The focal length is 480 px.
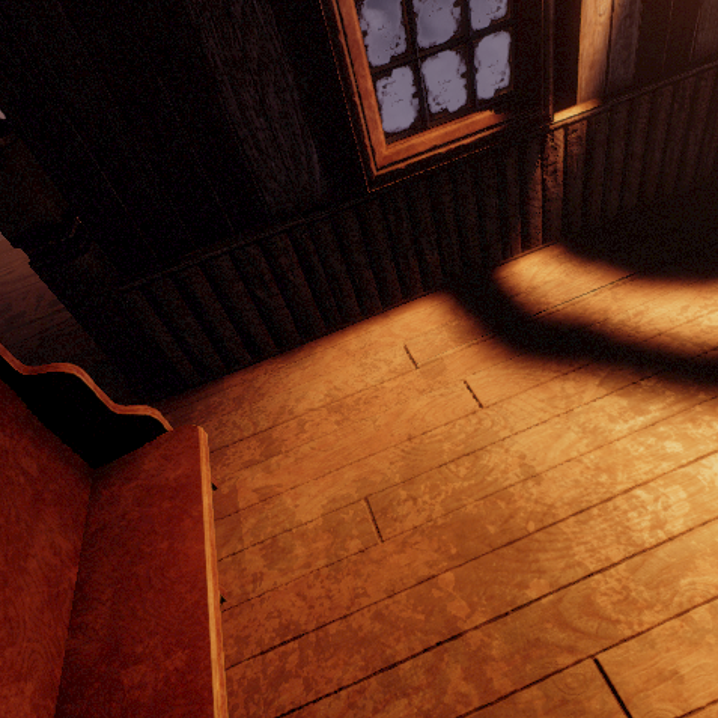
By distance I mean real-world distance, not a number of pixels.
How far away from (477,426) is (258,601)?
1347mm

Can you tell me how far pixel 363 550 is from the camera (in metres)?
2.15

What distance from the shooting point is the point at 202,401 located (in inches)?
128

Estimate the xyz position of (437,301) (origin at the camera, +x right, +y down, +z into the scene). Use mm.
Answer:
(553, -389, 3361)

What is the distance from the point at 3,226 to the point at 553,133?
10.2 ft

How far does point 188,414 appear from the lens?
3.18 metres

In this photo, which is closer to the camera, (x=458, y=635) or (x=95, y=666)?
(x=95, y=666)

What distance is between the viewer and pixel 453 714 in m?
1.60

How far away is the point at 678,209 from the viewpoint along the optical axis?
11.2ft

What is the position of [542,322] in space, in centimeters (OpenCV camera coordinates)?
(113, -22, 293)

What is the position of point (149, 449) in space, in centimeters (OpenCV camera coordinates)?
(-96, 42, 225)

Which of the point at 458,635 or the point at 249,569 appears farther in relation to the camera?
the point at 249,569

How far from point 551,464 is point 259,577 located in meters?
1.46

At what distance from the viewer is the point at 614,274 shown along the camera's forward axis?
3.05 meters

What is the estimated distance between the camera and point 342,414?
2808mm

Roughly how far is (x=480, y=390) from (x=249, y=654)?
170 cm

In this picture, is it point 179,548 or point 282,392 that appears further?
point 282,392

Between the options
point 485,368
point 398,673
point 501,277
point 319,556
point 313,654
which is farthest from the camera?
point 501,277

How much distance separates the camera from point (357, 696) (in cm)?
173

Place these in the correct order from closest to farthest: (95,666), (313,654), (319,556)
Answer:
(95,666)
(313,654)
(319,556)

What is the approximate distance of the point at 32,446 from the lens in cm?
192

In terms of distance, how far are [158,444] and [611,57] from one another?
330 centimetres

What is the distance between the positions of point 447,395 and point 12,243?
7.95 ft
